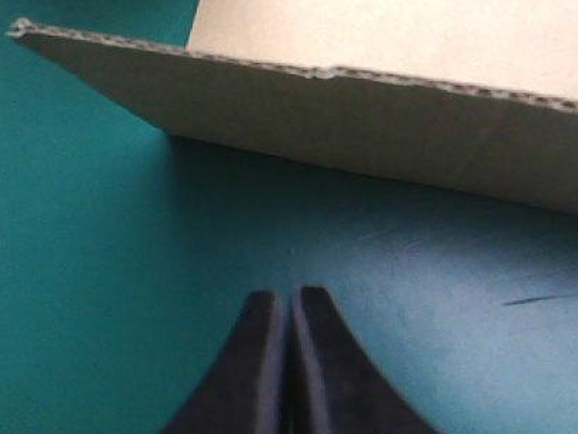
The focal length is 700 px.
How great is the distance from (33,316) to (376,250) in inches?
4.33

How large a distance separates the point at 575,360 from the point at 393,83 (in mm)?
130

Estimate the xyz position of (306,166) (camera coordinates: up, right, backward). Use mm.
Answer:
(16, 5, -224)

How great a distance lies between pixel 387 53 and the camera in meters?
0.23

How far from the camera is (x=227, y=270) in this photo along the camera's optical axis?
0.727 ft

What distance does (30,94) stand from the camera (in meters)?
0.24

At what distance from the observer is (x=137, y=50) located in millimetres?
122

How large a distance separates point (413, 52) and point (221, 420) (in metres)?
0.17

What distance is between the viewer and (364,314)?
0.703ft

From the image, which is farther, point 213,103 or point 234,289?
point 234,289

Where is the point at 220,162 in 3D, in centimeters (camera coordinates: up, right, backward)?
(1.8, -2.2, -22.8)

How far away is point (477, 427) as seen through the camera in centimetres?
20.5

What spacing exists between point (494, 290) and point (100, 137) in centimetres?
13.4

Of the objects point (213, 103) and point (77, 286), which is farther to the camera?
point (77, 286)

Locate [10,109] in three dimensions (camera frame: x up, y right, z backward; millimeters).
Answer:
(37, -96, -241)

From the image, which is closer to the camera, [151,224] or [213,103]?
[213,103]

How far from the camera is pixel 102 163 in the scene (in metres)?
0.23

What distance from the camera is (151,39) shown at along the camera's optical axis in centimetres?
23.8

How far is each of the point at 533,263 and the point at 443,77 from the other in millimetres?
63

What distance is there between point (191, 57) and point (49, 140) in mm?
135

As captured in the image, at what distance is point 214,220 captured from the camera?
22.5 centimetres
